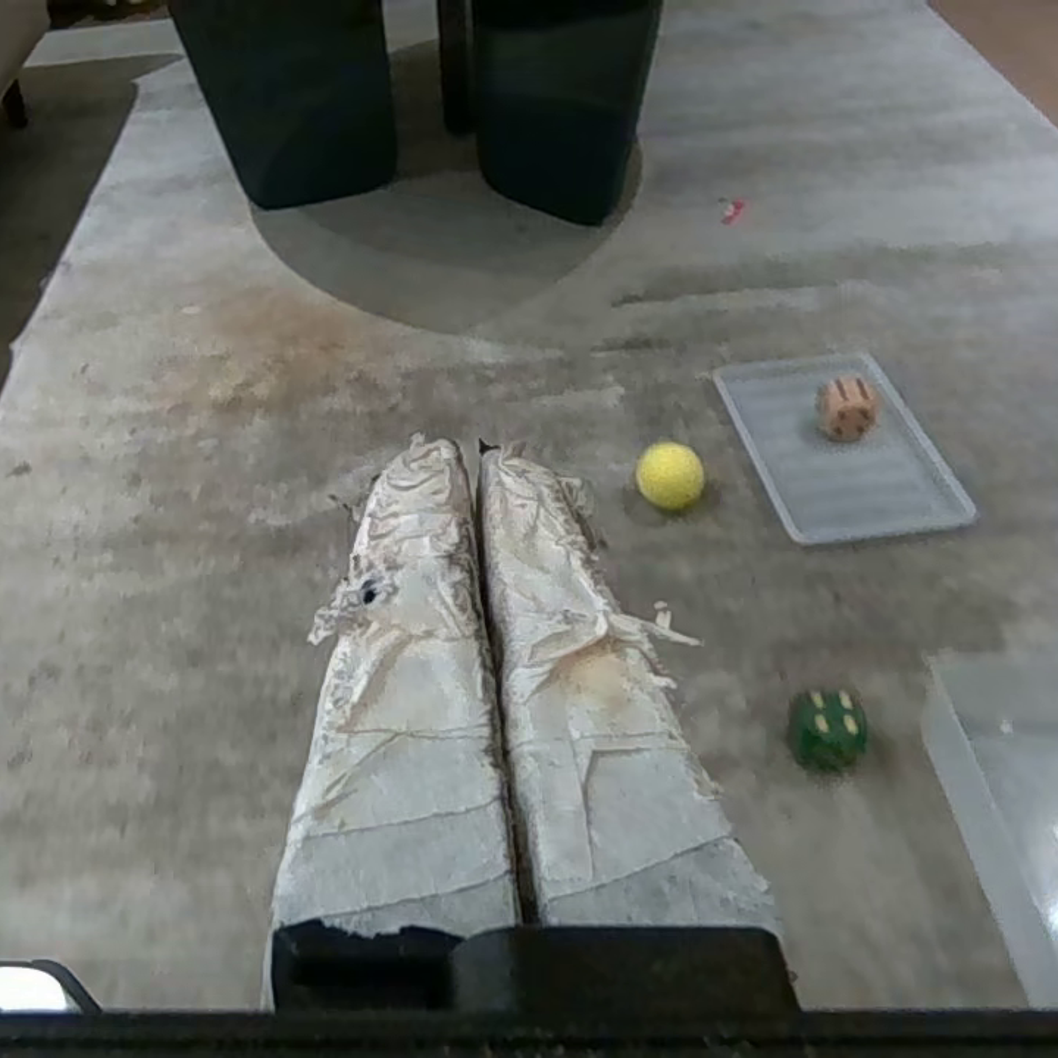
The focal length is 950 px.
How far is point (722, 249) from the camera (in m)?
1.246
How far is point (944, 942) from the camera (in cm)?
66.6
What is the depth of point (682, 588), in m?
0.892
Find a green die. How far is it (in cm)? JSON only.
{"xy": [826, 710], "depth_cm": 74.7}
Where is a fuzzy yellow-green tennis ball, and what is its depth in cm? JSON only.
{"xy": [669, 475], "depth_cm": 93.9}
